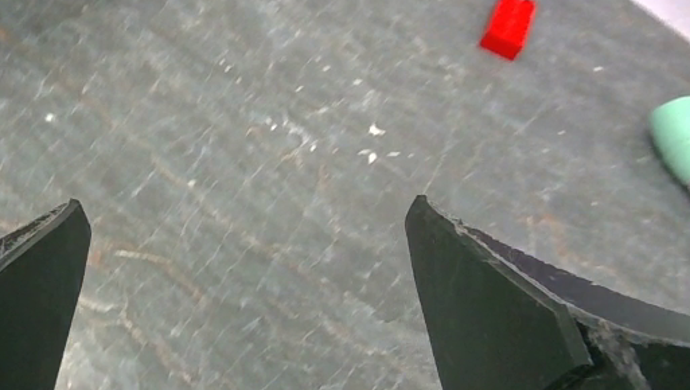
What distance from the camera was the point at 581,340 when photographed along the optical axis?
0.079 meters

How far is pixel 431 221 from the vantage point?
0.138 metres

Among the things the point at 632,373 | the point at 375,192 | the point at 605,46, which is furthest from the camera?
the point at 605,46

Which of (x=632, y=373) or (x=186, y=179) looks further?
(x=186, y=179)

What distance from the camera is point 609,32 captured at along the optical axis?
0.571 meters

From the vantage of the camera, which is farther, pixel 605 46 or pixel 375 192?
pixel 605 46

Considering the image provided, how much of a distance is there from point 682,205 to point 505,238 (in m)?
0.158

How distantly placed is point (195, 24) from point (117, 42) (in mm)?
63

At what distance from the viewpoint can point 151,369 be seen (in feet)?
0.996

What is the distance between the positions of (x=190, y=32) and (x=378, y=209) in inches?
7.73

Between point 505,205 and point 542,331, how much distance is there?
351mm

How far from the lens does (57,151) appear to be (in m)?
0.348

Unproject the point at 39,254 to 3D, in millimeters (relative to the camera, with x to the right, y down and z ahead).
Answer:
(-60, 12, 108)

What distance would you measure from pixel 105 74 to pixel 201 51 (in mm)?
74

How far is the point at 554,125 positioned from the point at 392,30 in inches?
5.89

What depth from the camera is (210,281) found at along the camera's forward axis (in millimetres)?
337

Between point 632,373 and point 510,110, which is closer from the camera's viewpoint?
point 632,373

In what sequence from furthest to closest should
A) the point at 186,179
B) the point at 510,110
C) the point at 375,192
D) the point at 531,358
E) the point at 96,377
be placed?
the point at 510,110 > the point at 375,192 > the point at 186,179 > the point at 96,377 > the point at 531,358

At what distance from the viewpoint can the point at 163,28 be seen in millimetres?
424

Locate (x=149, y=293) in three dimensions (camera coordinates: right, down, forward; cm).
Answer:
(-11.1, 5.6, 32.3)

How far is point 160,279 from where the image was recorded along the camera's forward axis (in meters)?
0.329

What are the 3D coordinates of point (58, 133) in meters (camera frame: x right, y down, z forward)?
(-0.187, -0.039, 0.354)

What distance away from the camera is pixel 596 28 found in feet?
1.867
